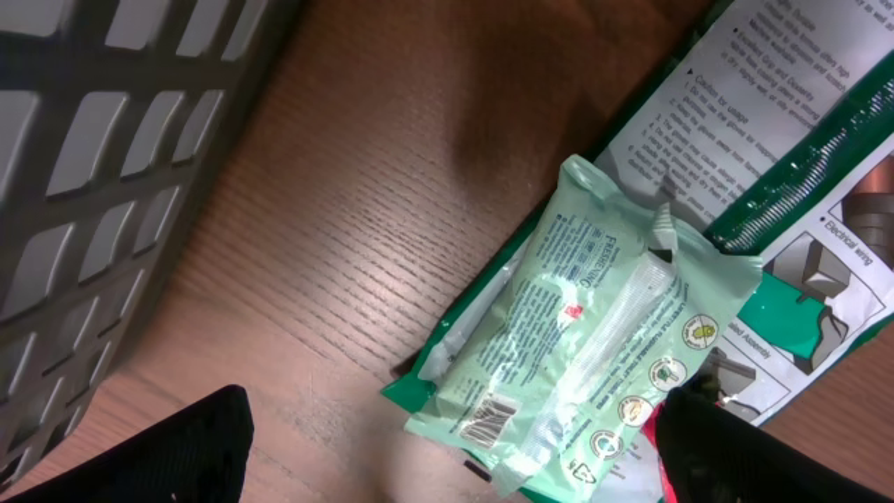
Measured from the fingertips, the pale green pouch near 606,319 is 8.9 centimetres away.
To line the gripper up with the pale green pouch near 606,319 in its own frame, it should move 5.7 centimetres to the right and 2.1 centimetres down.
